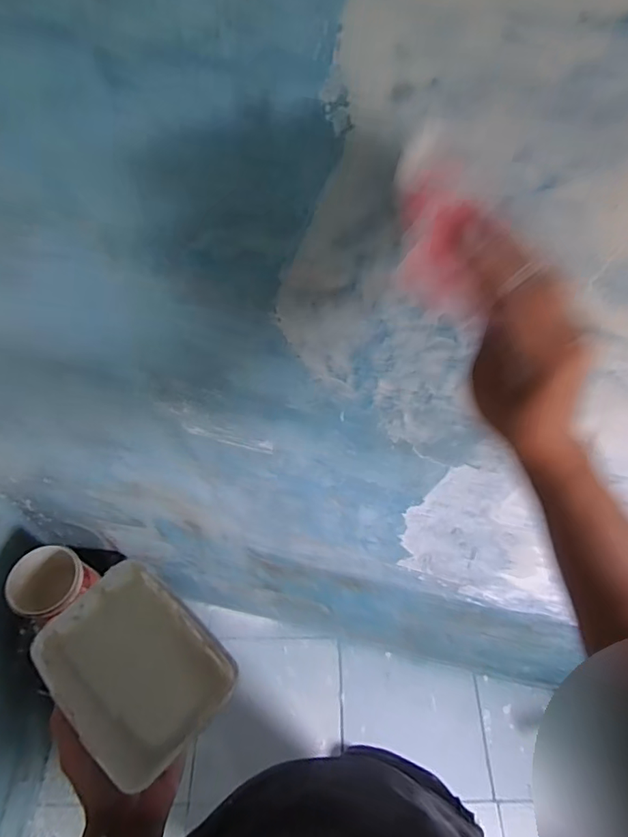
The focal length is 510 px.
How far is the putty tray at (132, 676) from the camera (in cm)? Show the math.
Opposite edges: (70, 605), (190, 743)
Real size ~ 16.6 cm
Size in pixels = sqrt((190 - 70)**2 + (743 - 605)**2) = 183 px
Depth = focal length * real size / size in pixels = 510 * 16.6 / 183 = 46.3 cm
